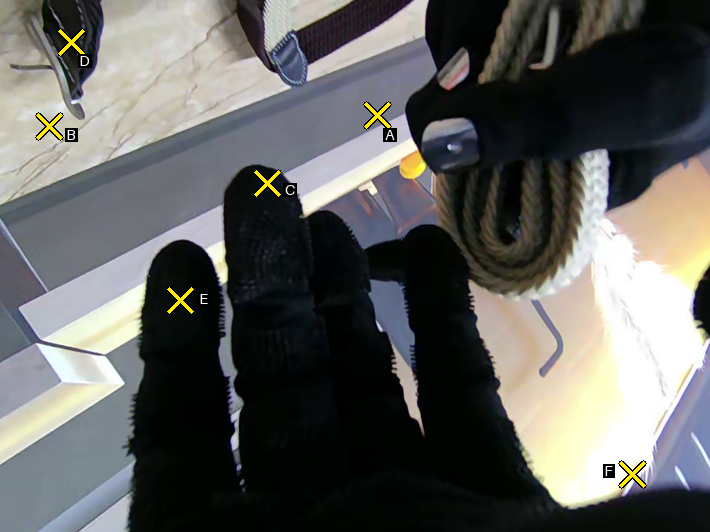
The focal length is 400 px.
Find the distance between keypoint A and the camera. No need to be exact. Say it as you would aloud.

Fifty-one centimetres

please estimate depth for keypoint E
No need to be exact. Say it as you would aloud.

Nine centimetres

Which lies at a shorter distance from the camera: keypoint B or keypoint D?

Keypoint D

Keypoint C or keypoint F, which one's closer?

Keypoint C

